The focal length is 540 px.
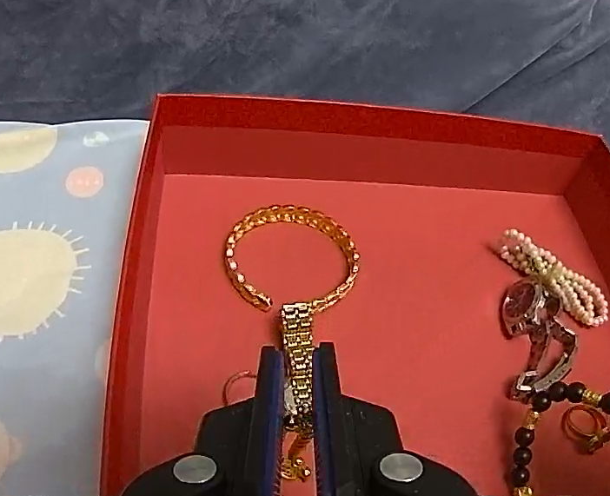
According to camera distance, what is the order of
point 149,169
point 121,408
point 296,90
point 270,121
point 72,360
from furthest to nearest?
point 296,90
point 270,121
point 149,169
point 72,360
point 121,408

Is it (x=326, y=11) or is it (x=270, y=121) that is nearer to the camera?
(x=270, y=121)

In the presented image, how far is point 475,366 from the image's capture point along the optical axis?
22.1 cm

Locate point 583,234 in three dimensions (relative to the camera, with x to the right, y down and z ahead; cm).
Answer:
(16.0, -0.7, 28.0)

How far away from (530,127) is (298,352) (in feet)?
0.549

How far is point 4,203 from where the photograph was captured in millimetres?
234

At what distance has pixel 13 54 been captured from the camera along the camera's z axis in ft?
2.065

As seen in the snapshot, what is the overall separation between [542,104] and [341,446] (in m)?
0.743

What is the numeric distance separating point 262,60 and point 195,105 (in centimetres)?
45.8

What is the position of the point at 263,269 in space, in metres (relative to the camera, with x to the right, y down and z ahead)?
(-0.018, 0.010, 0.235)

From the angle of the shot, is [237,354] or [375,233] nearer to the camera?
[237,354]

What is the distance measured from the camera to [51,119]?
701 millimetres

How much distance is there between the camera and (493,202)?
0.286 metres

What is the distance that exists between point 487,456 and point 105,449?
14.5 centimetres

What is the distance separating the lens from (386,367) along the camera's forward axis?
8.48 inches

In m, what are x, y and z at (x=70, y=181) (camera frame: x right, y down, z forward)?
(-0.117, -0.032, 0.250)

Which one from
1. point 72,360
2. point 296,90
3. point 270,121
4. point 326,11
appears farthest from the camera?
point 296,90

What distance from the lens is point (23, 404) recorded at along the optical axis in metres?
0.178

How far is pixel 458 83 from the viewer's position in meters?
0.679

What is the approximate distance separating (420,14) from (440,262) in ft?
1.595

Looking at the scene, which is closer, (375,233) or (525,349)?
(525,349)

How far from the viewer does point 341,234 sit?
24.7 centimetres

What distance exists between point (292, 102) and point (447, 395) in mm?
145
